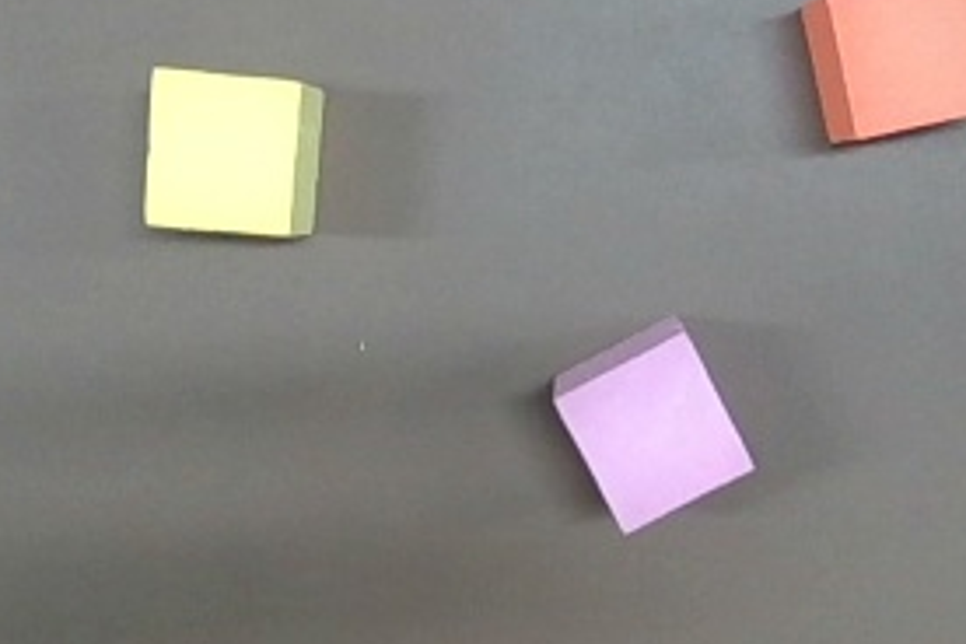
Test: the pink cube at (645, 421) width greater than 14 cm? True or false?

False.

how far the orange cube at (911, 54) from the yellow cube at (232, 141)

26.4 cm.

